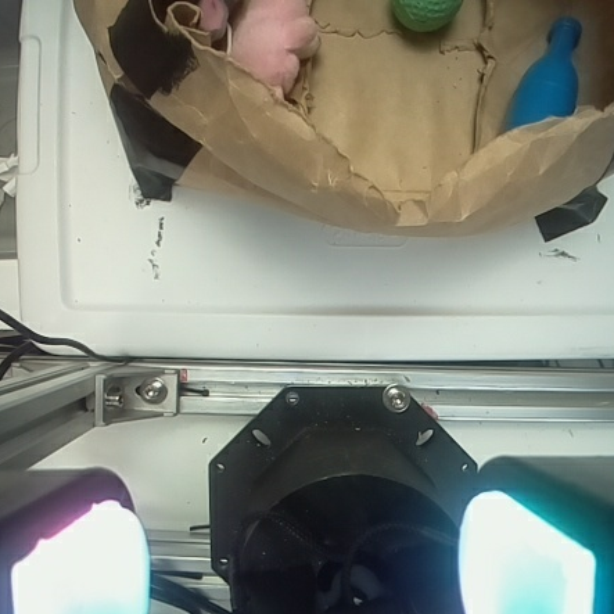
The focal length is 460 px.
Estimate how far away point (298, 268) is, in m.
0.285
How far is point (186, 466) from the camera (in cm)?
30.9
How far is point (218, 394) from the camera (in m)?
0.293
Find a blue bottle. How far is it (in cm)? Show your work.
Position in the image: (545, 96)
Edge pixels: (528, 70), (576, 84)
Size in the image = sqrt((576 - 528)^2 + (84 - 70)^2) = 50 px
Real size ≈ 2.7 cm
Distance from the camera = focal length * real size / size in the image = 460 * 2.7 / 50 = 24.8 cm
